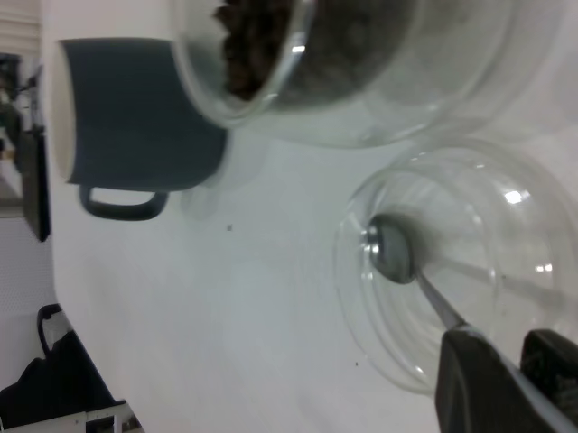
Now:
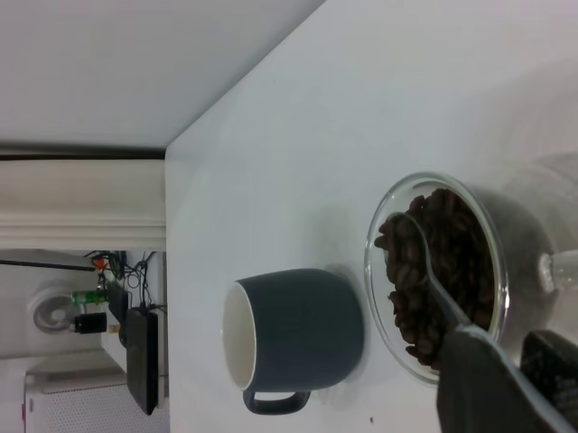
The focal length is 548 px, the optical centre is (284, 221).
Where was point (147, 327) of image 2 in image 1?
[37, 151]
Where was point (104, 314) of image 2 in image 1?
[2, 140]
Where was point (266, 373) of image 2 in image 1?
[91, 164]
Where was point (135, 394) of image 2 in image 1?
[30, 221]
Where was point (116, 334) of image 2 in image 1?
[11, 160]
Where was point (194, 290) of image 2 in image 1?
hidden
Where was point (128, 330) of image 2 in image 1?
[21, 155]
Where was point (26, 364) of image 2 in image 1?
out of view
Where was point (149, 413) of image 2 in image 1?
[42, 240]
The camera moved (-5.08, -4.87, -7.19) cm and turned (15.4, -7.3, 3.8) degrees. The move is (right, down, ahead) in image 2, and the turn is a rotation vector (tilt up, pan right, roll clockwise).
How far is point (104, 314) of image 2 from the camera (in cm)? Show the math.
Same point in image 1: (2, 140)
Lens distortion: small
Corrected for the turn = (2, 140) rotated by (-15.4, 7.3, -3.8) degrees = (86, 304)
Parallax in x = 86 - 104 = -18 px
Pixels from centre = 86 - 284 = -198 px
Depth = (focal length * move right - pixels from centre * move ahead) / parallax = (548 * (-5.08) - (-198) * (-7.19)) / (-18) = (-2783.84 - 1423.62) / (-18) = -4207.46 / (-18) = 233.7 cm
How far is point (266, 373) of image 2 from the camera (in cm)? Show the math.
Same point in image 1: (91, 164)
Lens distortion: small
Corrected for the turn = (91, 164) rotated by (-15.4, 7.3, -3.8) degrees = (167, 322)
Parallax in x = 167 - 266 = -99 px
Pixels from centre = 167 - 284 = -117 px
Depth = (focal length * move right - pixels from centre * move ahead) / parallax = (548 * (-5.08) - (-117) * (-7.19)) / (-99) = (-2783.84 - 841.23) / (-99) = -3625.07 / (-99) = 36.6 cm
